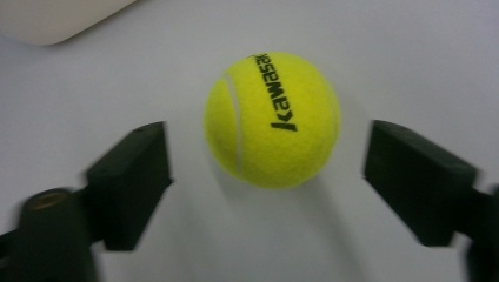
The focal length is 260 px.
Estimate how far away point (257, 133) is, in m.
0.10
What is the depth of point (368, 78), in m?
0.17
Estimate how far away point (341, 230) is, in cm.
15.0
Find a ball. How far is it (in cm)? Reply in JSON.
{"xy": [272, 118], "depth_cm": 10.2}
